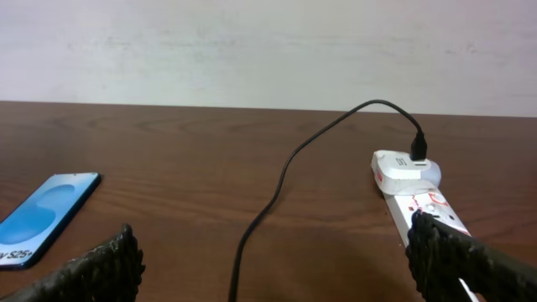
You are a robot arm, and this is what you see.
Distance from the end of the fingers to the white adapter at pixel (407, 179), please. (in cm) Approx. 26.9 centimeters.
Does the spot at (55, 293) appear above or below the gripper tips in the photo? Below.
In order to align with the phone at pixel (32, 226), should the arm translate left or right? Left.
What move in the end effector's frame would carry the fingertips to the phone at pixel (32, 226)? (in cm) Left 27.1 centimeters; down 13.9 centimeters; forward 17.2 centimeters.
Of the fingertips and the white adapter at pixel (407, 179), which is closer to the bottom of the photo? The fingertips.
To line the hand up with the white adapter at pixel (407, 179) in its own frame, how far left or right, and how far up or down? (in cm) Right 16.1 centimeters; down 8.8 centimeters.
